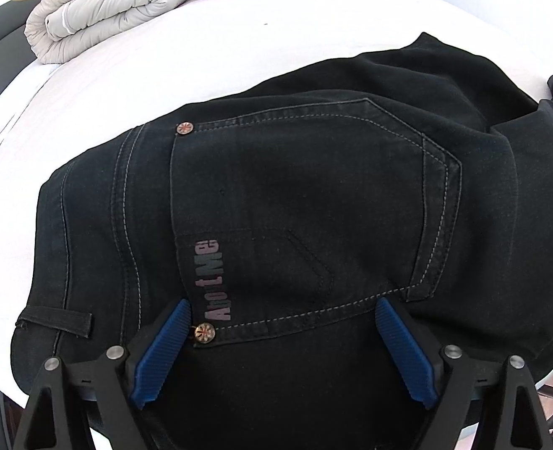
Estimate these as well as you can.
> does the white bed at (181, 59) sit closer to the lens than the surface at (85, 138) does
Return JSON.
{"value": false}
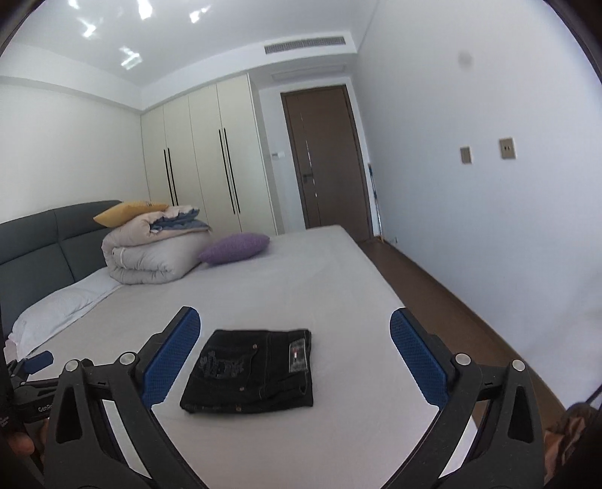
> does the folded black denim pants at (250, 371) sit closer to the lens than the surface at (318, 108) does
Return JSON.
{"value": true}
